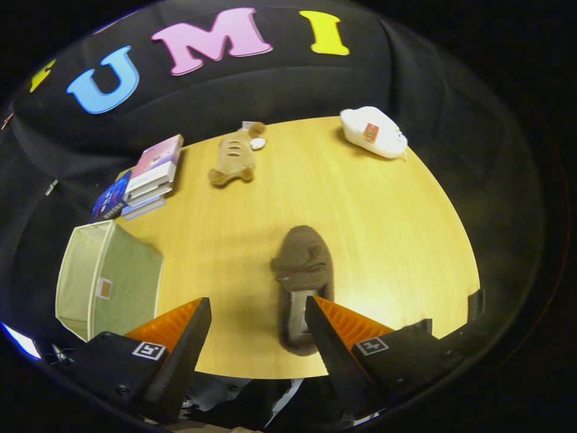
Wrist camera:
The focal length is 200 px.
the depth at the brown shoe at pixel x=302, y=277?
The camera is 25.4 cm from the brown shoe at pixel x=302, y=277.
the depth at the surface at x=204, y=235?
The camera is 41.3 cm from the surface at x=204, y=235.
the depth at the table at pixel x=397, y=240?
The camera is 34.0 cm from the table at pixel x=397, y=240.
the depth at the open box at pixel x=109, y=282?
The camera is 21.3 cm from the open box at pixel x=109, y=282.
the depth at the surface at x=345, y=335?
The camera is 8.6 cm from the surface at x=345, y=335.
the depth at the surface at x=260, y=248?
The camera is 37.6 cm from the surface at x=260, y=248.
